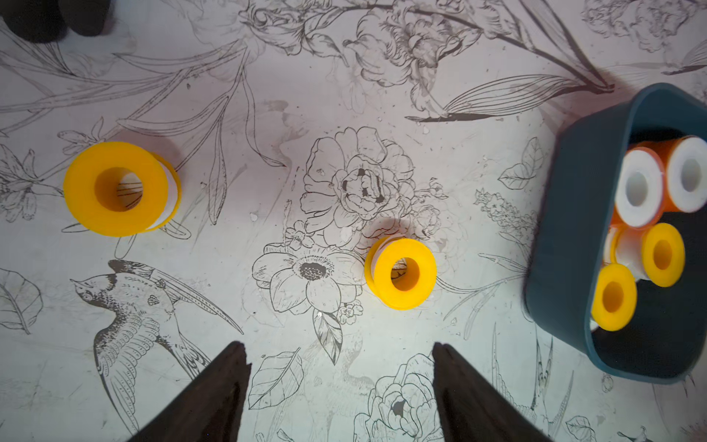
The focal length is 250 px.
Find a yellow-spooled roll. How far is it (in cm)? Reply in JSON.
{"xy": [615, 292], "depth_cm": 23.3}
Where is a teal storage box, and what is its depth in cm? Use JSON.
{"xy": [585, 171], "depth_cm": 23.2}
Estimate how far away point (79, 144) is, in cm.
17.9
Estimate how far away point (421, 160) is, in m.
0.24
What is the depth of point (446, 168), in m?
0.24
